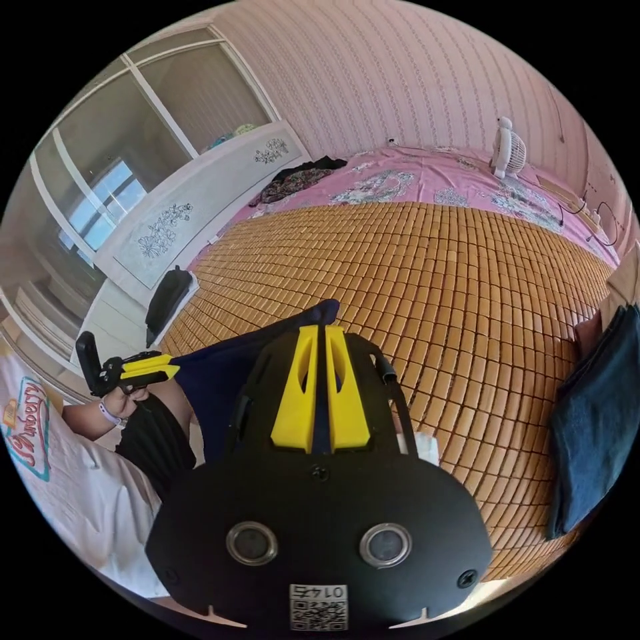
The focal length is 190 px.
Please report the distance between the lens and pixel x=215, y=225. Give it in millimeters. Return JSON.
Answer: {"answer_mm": 913}
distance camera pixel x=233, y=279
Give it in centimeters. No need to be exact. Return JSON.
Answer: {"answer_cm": 54}
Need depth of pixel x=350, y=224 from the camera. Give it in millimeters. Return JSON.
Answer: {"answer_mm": 466}
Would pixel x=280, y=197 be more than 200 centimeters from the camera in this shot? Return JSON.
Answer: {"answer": false}
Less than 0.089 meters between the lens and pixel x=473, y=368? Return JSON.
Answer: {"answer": false}
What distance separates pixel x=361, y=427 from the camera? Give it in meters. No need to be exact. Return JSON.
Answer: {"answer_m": 0.06}
